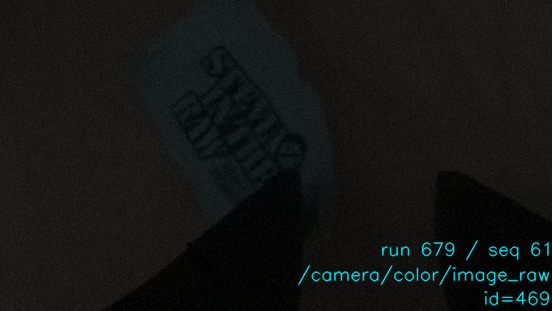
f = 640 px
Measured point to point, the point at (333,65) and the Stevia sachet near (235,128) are 2.3 cm apart.
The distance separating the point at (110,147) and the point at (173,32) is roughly 2.9 cm.
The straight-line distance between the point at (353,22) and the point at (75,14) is 6.7 cm.
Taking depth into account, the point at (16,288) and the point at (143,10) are 6.7 cm apart.
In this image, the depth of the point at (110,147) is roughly 14.1 cm.
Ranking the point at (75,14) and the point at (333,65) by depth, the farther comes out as the point at (75,14).
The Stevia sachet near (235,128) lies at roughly 12.7 cm from the camera.
